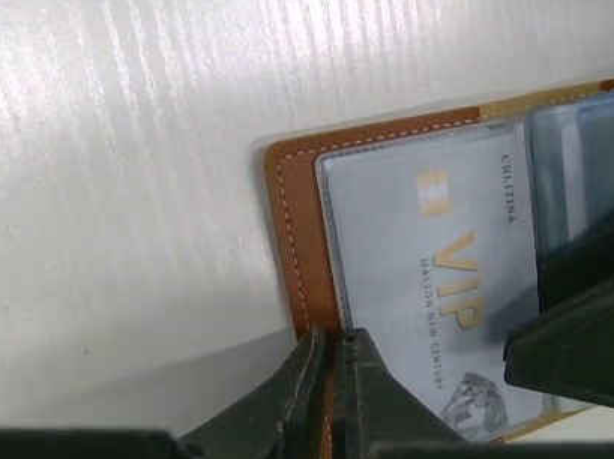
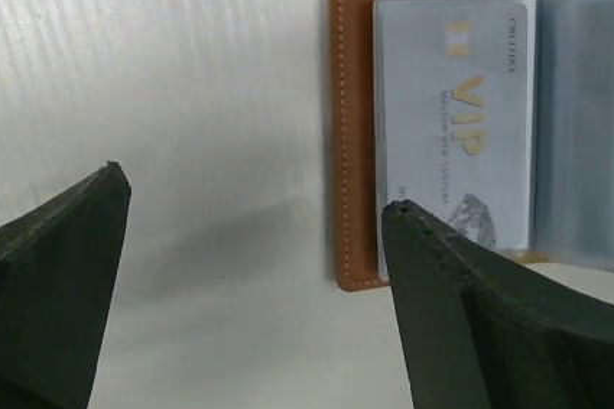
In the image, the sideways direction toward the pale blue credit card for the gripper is right.
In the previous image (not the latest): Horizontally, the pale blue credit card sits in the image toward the right.
